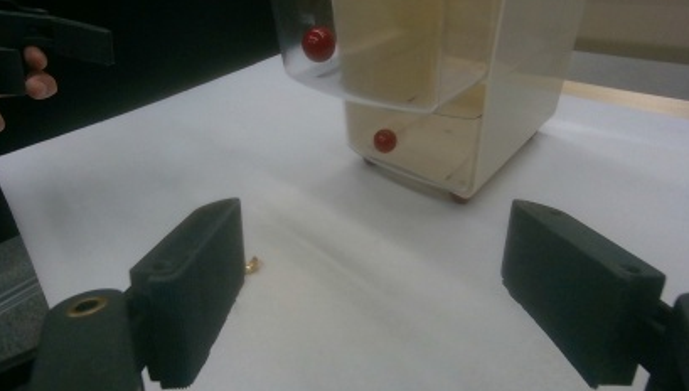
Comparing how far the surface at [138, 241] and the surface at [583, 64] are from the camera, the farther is the surface at [583, 64].
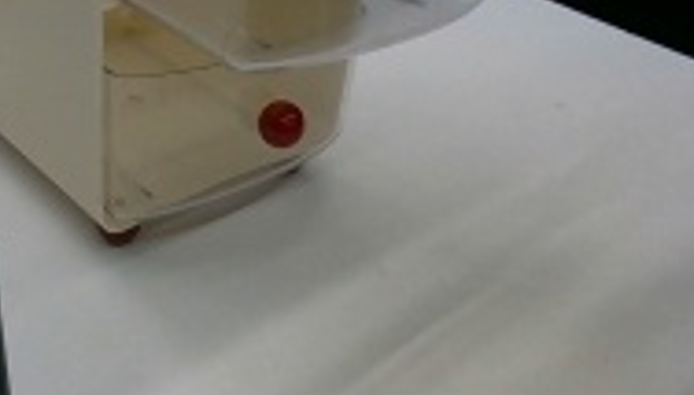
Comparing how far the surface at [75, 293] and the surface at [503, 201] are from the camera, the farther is the surface at [503, 201].
